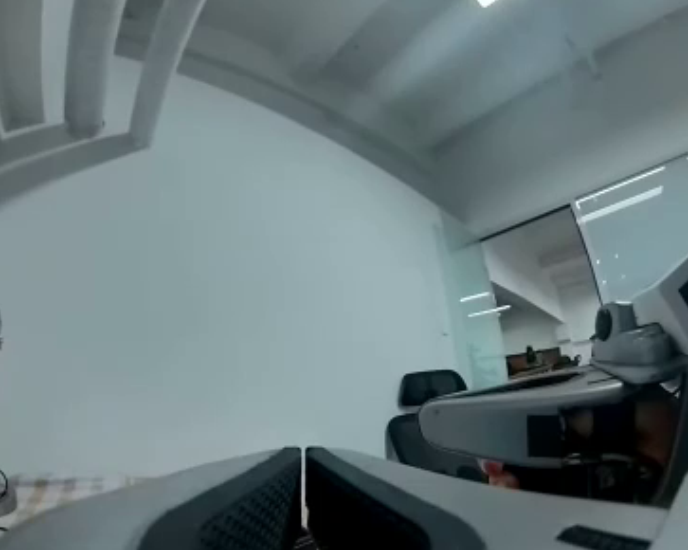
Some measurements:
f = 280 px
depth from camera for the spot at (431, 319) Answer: Around 178 centimeters.
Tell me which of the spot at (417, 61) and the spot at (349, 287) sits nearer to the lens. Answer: The spot at (349, 287) is closest.
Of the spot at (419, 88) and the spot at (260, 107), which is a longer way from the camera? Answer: The spot at (419, 88) is further away.
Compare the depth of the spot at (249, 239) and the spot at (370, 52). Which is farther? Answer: That's the spot at (370, 52).
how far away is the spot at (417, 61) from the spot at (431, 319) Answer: They're about 210 centimeters apart.
